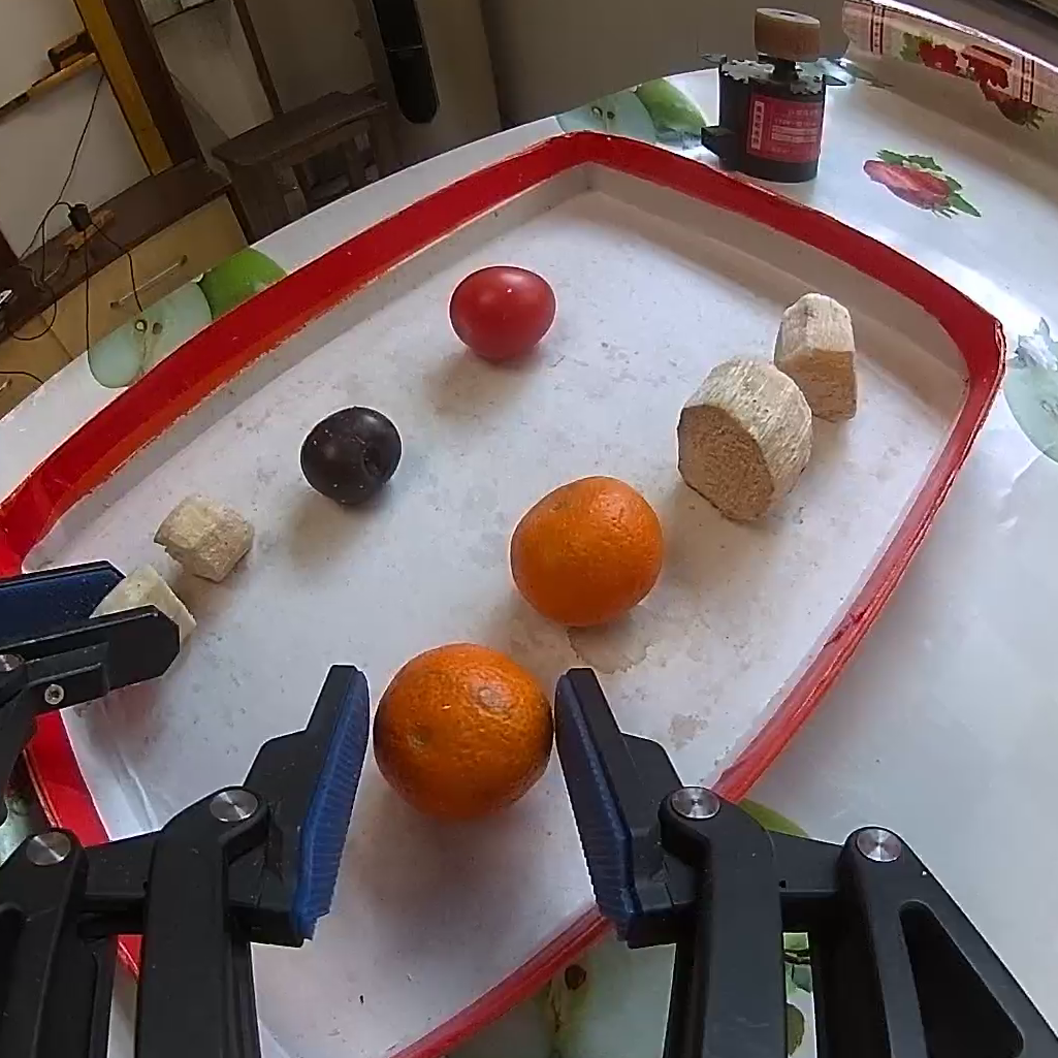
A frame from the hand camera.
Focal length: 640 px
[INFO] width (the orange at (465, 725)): 3.2 cm
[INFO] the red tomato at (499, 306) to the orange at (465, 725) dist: 13.3 cm
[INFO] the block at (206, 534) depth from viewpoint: 16.1 cm
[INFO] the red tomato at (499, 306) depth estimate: 18.9 cm
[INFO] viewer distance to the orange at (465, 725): 10.3 cm
